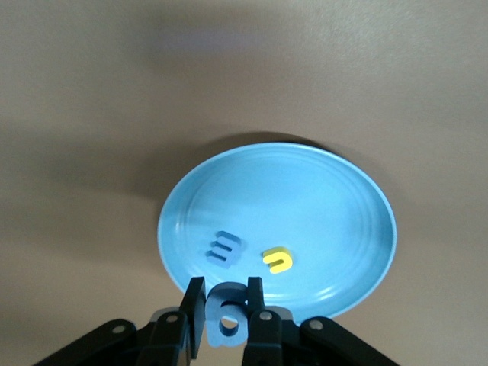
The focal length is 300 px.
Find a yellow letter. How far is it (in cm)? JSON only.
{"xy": [276, 261], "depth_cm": 27.4}
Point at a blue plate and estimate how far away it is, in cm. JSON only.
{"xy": [320, 198], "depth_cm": 23.8}
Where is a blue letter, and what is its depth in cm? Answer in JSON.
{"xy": [227, 309], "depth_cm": 14.4}
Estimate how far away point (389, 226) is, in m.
0.231
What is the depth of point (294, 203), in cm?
24.3
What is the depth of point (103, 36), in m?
0.195
